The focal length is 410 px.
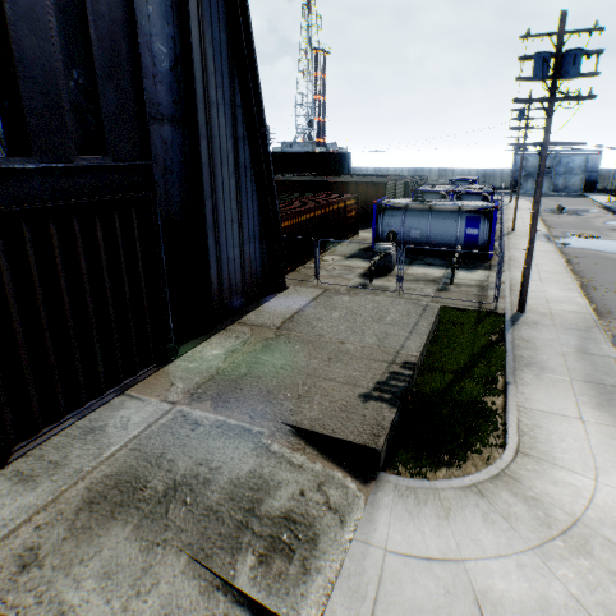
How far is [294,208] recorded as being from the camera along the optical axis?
21775mm

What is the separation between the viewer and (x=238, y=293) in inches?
553

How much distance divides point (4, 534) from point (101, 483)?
1316mm

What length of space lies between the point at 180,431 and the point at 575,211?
46.9 m

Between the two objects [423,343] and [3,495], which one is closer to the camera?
[3,495]

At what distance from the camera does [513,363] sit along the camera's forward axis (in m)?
11.6

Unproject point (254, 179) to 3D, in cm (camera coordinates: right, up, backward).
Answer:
(-182, 447, -1383)

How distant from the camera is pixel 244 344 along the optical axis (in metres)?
12.0

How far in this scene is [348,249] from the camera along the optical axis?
25202 mm

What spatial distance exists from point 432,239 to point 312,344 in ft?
46.8

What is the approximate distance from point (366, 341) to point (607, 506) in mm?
6382

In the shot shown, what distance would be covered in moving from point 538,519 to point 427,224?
60.2 ft

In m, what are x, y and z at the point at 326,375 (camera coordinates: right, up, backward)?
(0.47, -1.62, -10.29)

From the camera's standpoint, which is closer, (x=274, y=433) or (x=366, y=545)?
(x=366, y=545)

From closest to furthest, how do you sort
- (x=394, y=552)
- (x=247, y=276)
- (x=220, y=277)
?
(x=394, y=552)
(x=220, y=277)
(x=247, y=276)

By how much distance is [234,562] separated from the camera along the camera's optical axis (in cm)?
606

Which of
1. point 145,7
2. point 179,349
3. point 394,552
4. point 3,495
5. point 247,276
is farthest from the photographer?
point 247,276

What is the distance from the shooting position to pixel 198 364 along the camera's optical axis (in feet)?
35.7

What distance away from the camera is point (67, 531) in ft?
20.9

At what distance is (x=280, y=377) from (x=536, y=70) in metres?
12.1

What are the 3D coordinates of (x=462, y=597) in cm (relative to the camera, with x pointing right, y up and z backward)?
(208, -386, -583)

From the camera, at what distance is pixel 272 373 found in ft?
34.1

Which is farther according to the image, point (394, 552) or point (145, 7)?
point (145, 7)
